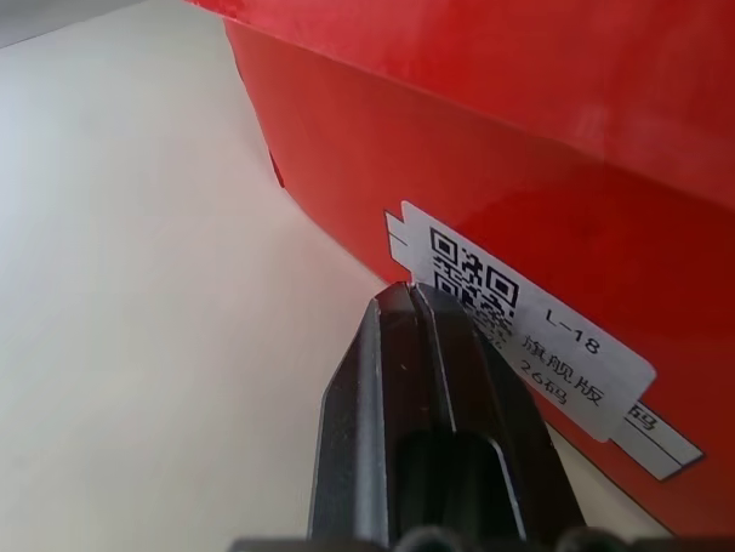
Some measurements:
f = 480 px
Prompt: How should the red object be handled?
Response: Gently, without crushing its sides.

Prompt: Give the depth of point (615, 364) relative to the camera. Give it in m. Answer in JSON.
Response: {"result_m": 0.072}

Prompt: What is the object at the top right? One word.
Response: Box

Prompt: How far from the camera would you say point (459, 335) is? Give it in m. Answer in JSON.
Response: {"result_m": 0.076}

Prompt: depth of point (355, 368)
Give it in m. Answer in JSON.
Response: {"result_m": 0.072}

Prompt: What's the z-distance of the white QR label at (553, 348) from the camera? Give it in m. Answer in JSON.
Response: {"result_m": 0.081}

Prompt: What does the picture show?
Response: A dark gripper points at a red box with white labels, one bearing a QR code, on a pale surface.

